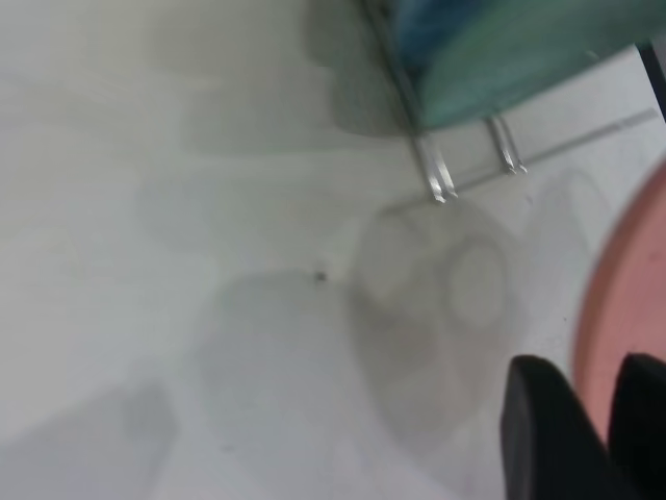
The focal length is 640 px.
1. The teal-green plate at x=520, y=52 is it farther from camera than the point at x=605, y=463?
Yep
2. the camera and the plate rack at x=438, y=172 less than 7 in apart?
Nope
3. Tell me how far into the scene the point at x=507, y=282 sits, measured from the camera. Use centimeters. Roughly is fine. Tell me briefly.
The point at x=507, y=282 is at a depth of 40 cm.
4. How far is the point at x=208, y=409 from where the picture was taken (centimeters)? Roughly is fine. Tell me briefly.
The estimated depth of the point at x=208, y=409 from the camera is 24 cm.
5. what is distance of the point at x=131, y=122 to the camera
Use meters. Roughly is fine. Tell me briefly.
The point at x=131, y=122 lies at roughly 0.25 m from the camera.
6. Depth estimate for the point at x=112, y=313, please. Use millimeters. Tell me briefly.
The z-distance from the camera to the point at x=112, y=313 is 227 mm.
